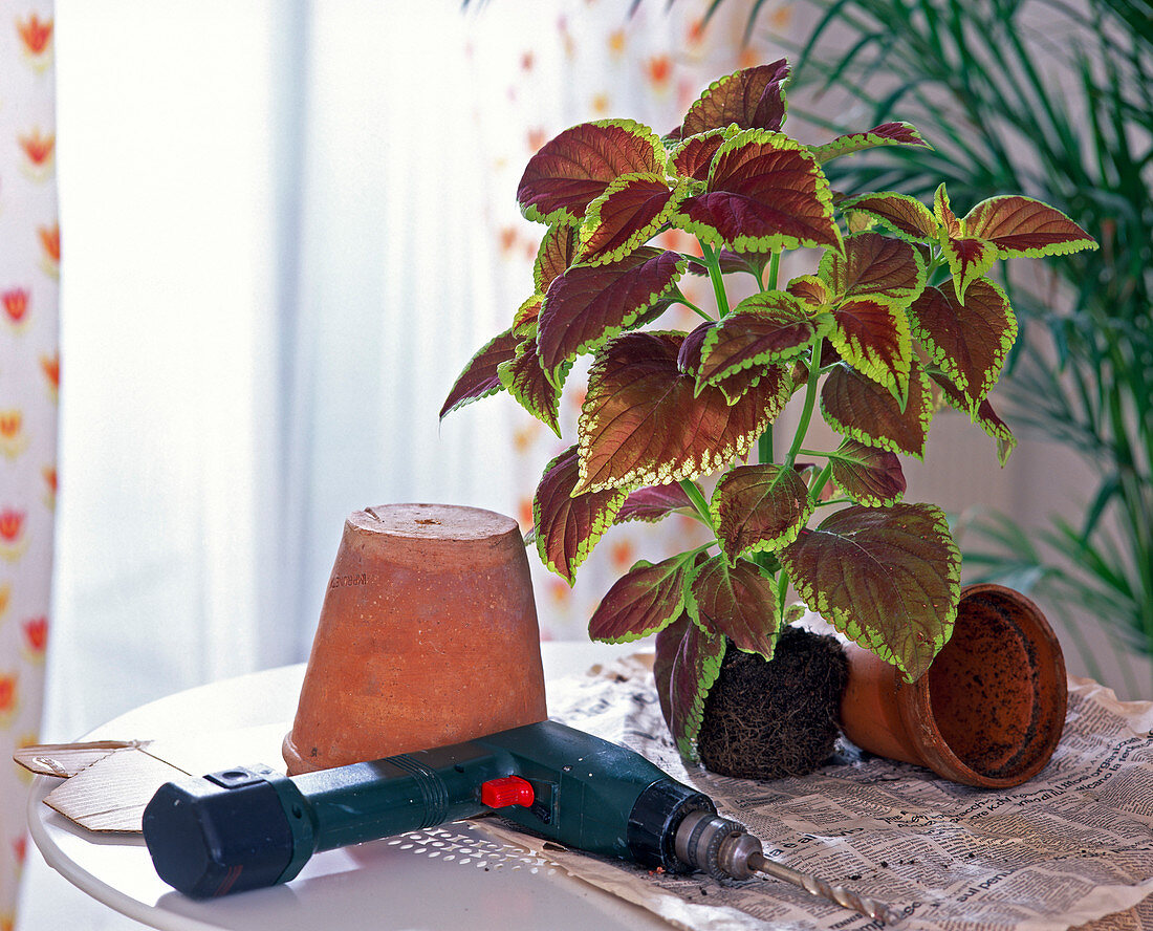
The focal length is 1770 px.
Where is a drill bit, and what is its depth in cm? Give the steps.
Location: (825, 889)
Edges: (748, 859), (899, 919)
Span in pixels = sqrt((899 - 748)**2 + (919 - 859)**2) = 162 px
Physical span ~ 7.4 cm
Depth = focal length * physical span / span in pixels = 1770 * 7.4 / 162 = 80.9 cm
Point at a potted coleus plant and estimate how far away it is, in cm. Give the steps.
Location: (747, 367)
Edges: (695, 754), (724, 79)
Span in pixels = sqrt((724 - 695)**2 + (754 - 79)**2) = 676 px
Physical span ~ 33.9 cm
Depth = focal length * physical span / span in pixels = 1770 * 33.9 / 676 = 88.8 cm
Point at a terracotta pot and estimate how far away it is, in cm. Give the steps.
Location: (418, 639)
Edges: (301, 772), (504, 516)
Span in pixels = sqrt((504 - 301)**2 + (772 - 516)**2) = 327 px
Physical span ~ 16.6 cm
Depth = focal length * physical span / span in pixels = 1770 * 16.6 / 327 = 89.9 cm
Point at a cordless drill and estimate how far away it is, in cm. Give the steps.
Location: (442, 791)
Edges: (143, 819), (880, 906)
Span in pixels = sqrt((880 - 143)**2 + (906 - 819)**2) = 742 px
Physical span ~ 35.0 cm
Depth = focal length * physical span / span in pixels = 1770 * 35.0 / 742 = 83.5 cm
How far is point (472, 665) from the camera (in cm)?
90.5
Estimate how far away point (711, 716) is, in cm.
96.1
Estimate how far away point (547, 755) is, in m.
0.89
